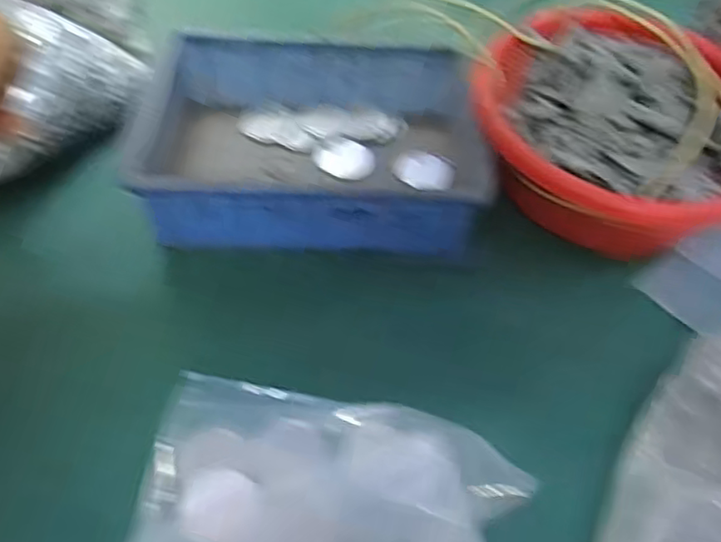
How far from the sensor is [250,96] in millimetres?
554

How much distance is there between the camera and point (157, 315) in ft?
1.51

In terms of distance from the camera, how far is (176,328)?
46.1 cm

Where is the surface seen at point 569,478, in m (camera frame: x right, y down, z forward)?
(0.120, 0.119, 0.373)

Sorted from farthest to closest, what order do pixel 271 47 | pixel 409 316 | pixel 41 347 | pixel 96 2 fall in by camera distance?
1. pixel 96 2
2. pixel 271 47
3. pixel 409 316
4. pixel 41 347

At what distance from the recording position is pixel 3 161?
0.48 m

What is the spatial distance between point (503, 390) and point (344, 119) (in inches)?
10.54

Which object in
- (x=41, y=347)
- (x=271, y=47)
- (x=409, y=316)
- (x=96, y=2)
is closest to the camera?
(x=41, y=347)

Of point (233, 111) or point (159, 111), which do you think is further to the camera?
point (233, 111)

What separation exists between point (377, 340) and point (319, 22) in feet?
1.65

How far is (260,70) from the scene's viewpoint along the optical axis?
1.776ft

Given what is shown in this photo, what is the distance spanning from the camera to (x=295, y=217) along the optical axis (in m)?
0.46

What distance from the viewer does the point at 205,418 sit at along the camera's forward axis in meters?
0.39

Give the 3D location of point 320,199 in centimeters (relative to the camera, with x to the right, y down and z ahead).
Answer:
(-2.7, -4.8, 44.7)

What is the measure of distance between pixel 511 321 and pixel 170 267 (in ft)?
0.79

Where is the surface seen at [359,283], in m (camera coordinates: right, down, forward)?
(0.000, 0.009, 0.487)

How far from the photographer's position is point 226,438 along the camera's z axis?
380 mm

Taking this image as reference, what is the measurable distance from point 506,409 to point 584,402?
0.163 ft

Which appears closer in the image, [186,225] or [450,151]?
[186,225]

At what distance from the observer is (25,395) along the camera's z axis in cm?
41.3

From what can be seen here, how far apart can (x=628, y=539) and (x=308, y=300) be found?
0.857 feet

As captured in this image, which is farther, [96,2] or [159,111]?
[96,2]

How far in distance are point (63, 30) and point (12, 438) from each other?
12.64 inches
